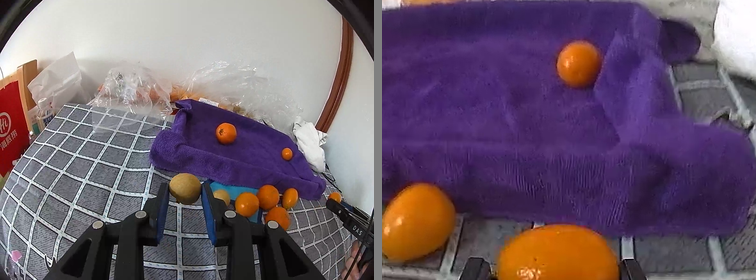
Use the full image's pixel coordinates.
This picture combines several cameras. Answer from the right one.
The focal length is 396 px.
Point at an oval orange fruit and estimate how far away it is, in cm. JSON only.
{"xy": [559, 275], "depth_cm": 10.2}
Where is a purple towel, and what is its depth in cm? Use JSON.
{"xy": [482, 112], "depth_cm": 25.8}
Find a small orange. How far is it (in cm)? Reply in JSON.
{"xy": [578, 62], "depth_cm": 26.0}
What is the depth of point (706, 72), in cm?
28.3
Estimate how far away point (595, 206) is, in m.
0.181
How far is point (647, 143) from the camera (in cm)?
17.3
